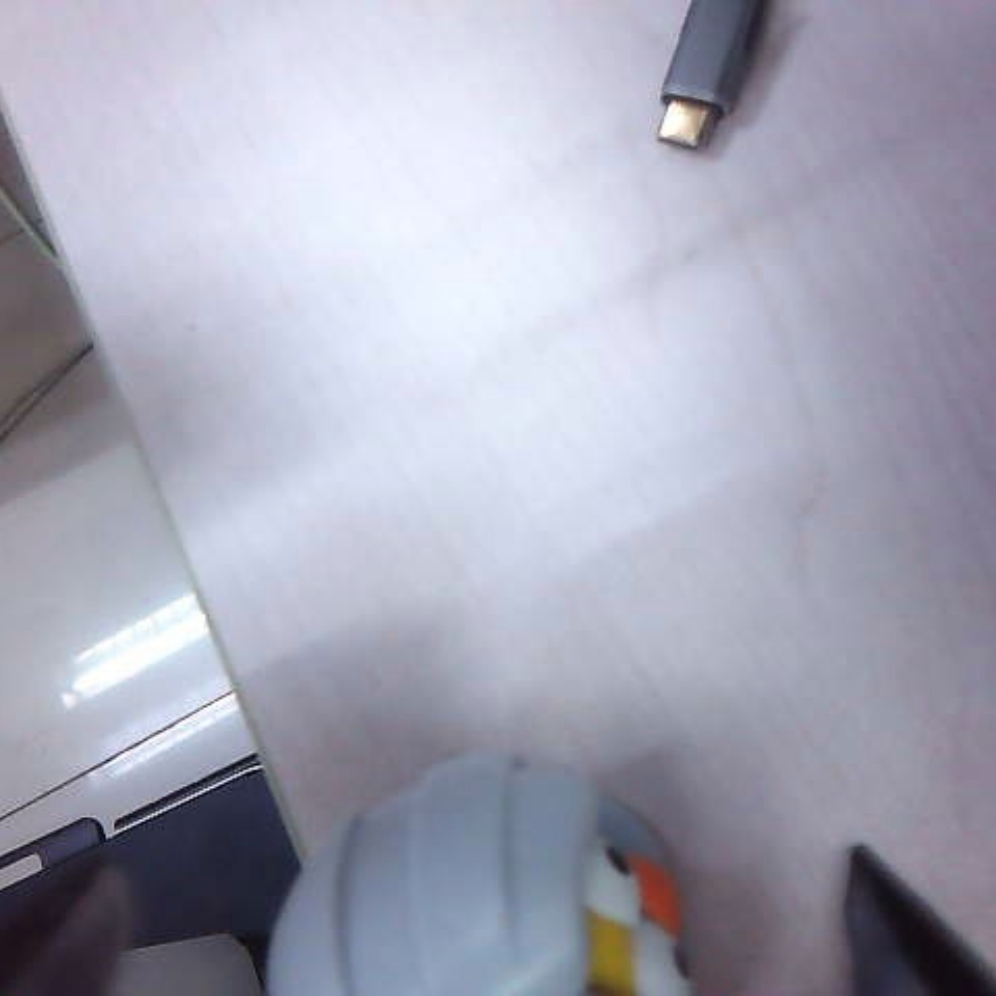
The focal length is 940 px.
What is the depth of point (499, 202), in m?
0.163
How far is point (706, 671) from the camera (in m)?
0.137
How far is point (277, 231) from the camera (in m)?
0.166
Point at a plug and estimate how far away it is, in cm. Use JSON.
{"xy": [698, 84], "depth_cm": 15.8}
